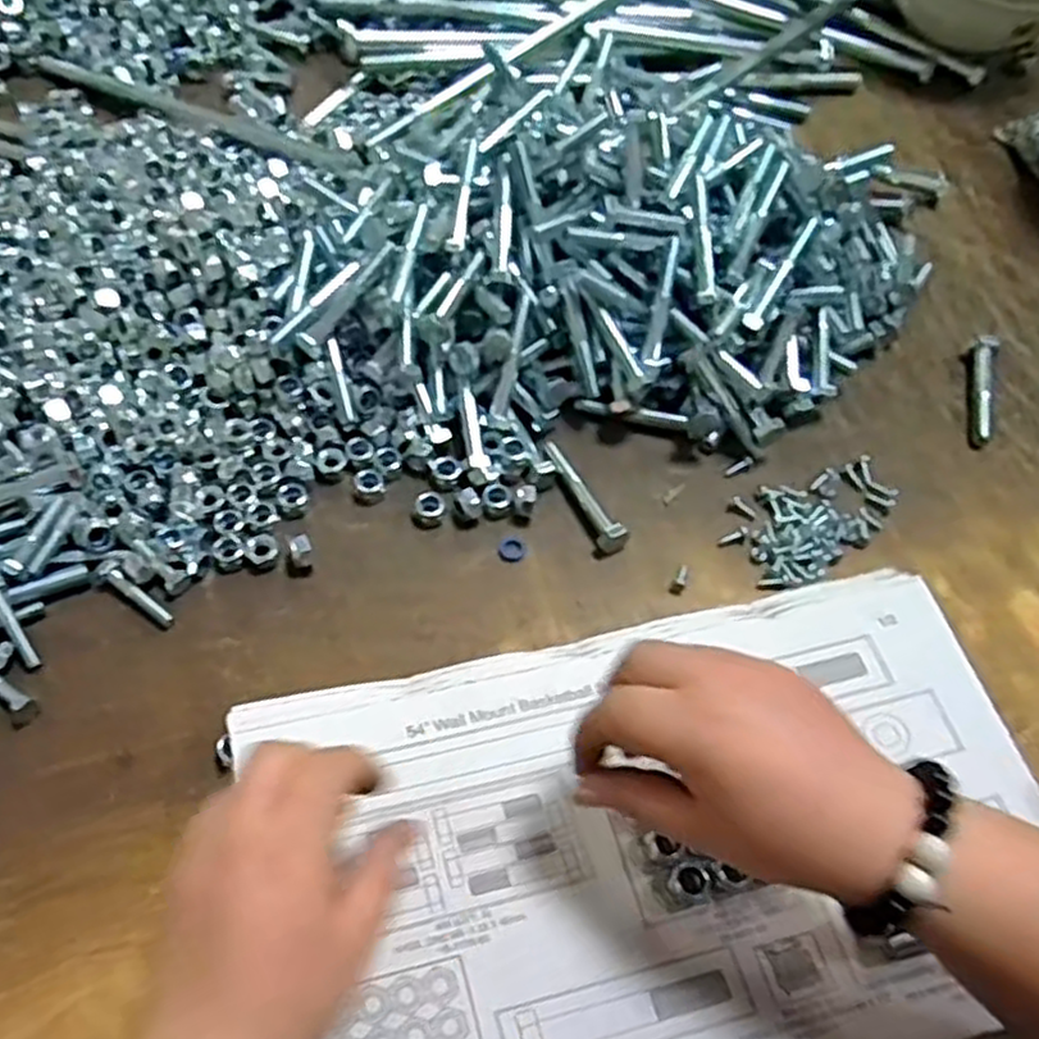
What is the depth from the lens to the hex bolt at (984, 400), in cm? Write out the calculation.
Edges: (984, 337), (977, 449)
Actual size parallel to the image plane: about 6.4 cm
Size in the image = sqrt((984 - 977)^2 + (449 - 337)^2) = 112 px
Focal length: about 870 px
Distance = focal length * actual size / size in the image = 870 * 6.4 / 112 = 49.7 cm
